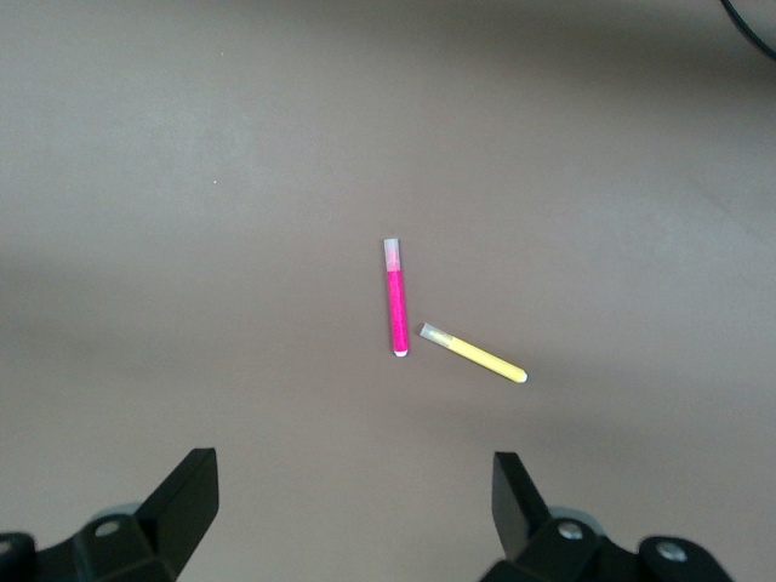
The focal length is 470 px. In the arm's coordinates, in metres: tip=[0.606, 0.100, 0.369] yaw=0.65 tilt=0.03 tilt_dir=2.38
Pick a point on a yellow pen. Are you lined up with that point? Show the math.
Yellow pen: pixel (429, 332)
Spot straight below the gripper: (380, 318)
Error right in the picture ≈ 0.056 m
Error up in the picture ≈ -0.016 m
Picture right, in the arm's axes = (cos(yaw), sin(yaw)) = (cos(0.65), sin(0.65)) = (0.796, 0.605)
Picture up, in the arm's axes = (-sin(yaw), cos(yaw)) = (-0.605, 0.796)
Move = error right × picture right + error up × picture up = 0.056 × (0.796, 0.605) + (-0.016) × (-0.605, 0.796) = (0.054, 0.021) m
Target = tip + move = (0.606, 0.100) + (0.054, 0.021) = (0.660, 0.121) m
Distance to move = √(0.054² + 0.021²) = 0.058 m
Lined up (within 0.02 m)? 0.058 ≥ 0.02, so no
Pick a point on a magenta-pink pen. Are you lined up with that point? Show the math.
Magenta-pink pen: pixel (400, 336)
Spot straight below the gripper: (380, 318)
Error right in the picture ≈ 0.023 m
Error up in the picture ≈ -0.019 m
Picture right, in the arm's axes = (cos(yaw), sin(yaw)) = (cos(0.65), sin(0.65)) = (0.796, 0.605)
Picture up, in the arm's axes = (-sin(yaw), cos(yaw)) = (-0.605, 0.796)
Move = error right × picture right + error up × picture up = 0.023 × (0.796, 0.605) + (-0.019) × (-0.605, 0.796) = (0.030, -0.001) m
Target = tip + move = (0.606, 0.100) + (0.030, -0.001) = (0.636, 0.099) m
Distance to move = √(0.030² + (-0.001)²) = 0.030 m
Lined up (within 0.02 m)? 0.030 ≥ 0.02, so no
